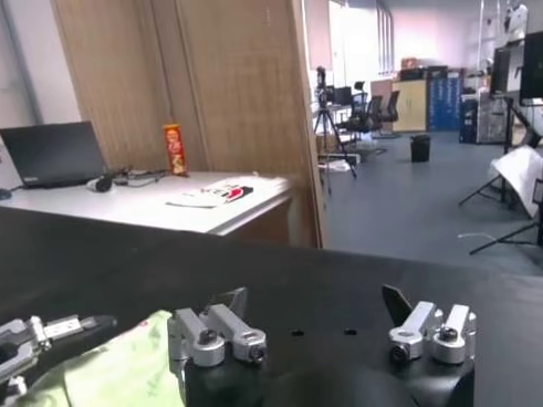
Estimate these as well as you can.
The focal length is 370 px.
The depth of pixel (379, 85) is 269.7 in.
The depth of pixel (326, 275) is 22.2 in.
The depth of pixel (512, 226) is 98.1 in.
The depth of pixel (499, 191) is 126.5 in.
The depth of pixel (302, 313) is 18.8 in.
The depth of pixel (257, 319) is 19.0 in.
